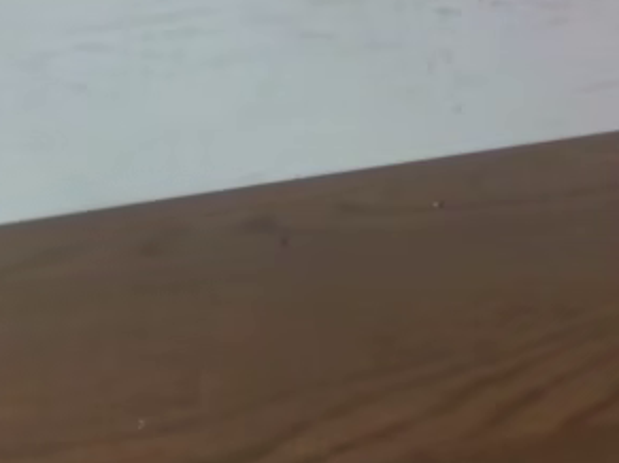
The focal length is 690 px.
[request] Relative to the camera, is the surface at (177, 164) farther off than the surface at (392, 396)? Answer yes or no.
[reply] Yes
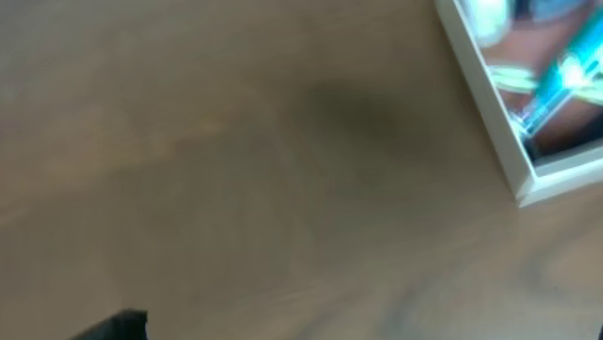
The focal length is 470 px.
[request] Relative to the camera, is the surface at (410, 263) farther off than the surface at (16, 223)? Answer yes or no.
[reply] No
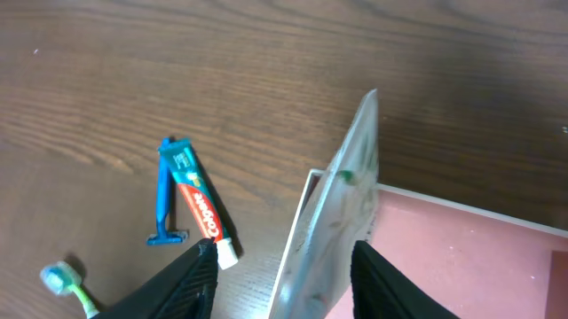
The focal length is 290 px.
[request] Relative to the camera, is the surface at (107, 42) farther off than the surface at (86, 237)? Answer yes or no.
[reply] Yes
